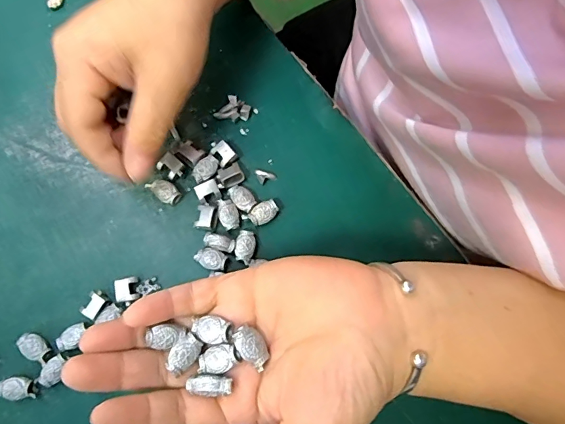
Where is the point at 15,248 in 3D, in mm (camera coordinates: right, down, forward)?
(-171, 23, 265)

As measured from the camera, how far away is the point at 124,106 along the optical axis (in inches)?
9.30

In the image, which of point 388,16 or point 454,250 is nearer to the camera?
point 388,16

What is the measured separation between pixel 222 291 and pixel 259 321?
23mm

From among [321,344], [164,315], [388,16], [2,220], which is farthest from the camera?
[2,220]

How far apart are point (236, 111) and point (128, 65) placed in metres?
0.09

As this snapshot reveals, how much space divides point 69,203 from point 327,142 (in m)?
0.18

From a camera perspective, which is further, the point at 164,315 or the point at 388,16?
the point at 388,16

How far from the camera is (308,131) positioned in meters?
0.29

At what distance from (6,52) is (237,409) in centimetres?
28.9

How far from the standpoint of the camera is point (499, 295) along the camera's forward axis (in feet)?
0.66

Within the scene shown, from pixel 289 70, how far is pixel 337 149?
6.7 cm

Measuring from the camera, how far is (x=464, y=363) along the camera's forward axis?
0.19 metres

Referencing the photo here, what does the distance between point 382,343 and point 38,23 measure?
313mm

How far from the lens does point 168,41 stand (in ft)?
0.68

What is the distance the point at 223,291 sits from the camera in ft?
0.67

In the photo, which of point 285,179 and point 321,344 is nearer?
point 321,344

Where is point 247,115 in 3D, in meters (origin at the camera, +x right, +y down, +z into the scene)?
(-0.024, -0.065, 0.287)

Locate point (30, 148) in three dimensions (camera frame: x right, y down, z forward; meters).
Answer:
(-0.171, -0.044, 0.282)

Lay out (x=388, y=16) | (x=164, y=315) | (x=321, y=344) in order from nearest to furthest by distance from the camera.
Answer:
(x=321, y=344) < (x=164, y=315) < (x=388, y=16)

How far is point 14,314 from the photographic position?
0.26m

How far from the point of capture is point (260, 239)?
270mm

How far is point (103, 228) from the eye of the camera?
271 mm
